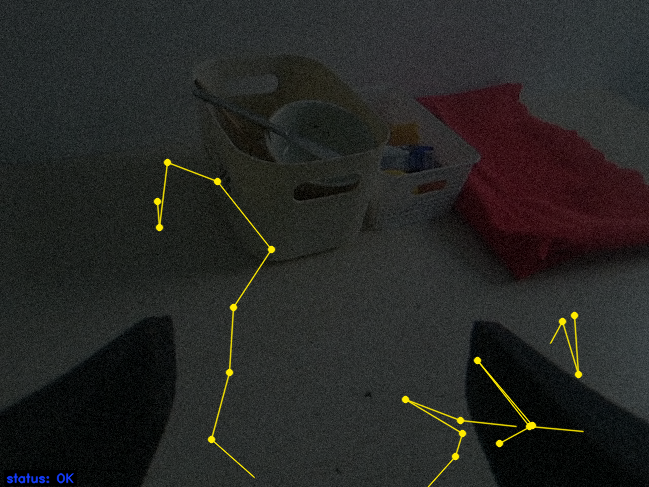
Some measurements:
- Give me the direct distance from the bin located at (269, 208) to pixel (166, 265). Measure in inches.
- 5.4 inches
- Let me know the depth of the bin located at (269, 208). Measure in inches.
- 19.8 inches
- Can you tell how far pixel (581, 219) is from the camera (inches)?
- 25.2 inches
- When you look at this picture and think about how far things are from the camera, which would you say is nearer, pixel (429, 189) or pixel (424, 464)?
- pixel (424, 464)
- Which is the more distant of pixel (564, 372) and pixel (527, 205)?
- pixel (527, 205)
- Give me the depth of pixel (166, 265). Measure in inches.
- 21.5 inches
